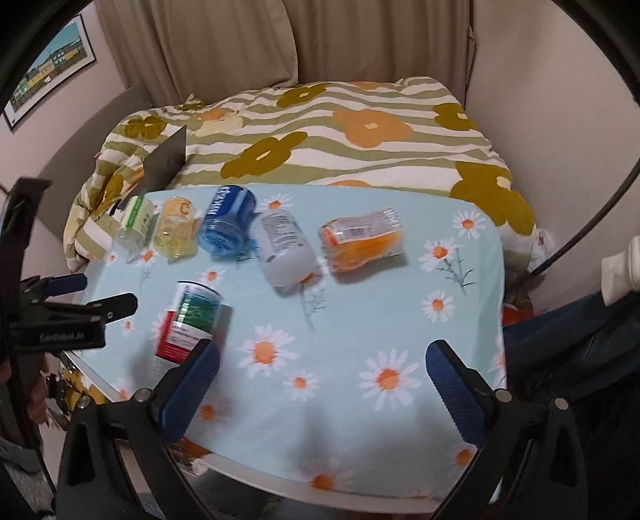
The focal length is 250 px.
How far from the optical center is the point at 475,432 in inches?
2.39

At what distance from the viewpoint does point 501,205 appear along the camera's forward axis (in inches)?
15.62

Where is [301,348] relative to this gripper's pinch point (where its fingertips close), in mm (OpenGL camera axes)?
(-22, -44, -124)

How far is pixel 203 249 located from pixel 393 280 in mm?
250

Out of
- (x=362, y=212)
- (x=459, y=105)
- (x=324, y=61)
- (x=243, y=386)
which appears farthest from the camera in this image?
(x=324, y=61)

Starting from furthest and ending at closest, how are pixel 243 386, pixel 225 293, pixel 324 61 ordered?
pixel 324 61
pixel 225 293
pixel 243 386

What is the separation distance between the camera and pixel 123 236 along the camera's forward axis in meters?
0.317

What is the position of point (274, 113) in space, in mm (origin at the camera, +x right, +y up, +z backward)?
(-208, 719, -927)

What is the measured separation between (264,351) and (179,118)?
143.2 centimetres

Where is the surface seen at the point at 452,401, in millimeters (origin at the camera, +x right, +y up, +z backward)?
(55, -54, -82)

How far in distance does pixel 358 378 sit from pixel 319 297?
100 millimetres

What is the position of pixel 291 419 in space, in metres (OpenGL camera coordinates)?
(-0.029, -0.148, -0.216)

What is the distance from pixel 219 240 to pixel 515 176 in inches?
40.35

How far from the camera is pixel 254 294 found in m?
0.292

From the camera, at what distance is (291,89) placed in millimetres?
1034

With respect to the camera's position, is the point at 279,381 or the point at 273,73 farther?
the point at 273,73

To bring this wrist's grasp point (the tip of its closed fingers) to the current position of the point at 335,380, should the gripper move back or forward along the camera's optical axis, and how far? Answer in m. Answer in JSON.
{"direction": "forward", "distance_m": 0.104}

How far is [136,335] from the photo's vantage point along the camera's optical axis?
280 millimetres

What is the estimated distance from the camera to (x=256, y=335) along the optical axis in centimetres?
26.6

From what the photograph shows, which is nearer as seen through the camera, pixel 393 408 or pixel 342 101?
pixel 393 408

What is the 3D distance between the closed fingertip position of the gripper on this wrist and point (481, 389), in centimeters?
8.4

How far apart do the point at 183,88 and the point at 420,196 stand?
5.880ft

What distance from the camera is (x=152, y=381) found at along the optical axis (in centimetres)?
24.4

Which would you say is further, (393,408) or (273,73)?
(273,73)

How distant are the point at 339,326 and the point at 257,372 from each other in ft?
0.339

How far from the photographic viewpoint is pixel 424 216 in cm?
32.0

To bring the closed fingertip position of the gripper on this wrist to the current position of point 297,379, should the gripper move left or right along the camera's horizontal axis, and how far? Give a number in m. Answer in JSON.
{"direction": "left", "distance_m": 0.025}
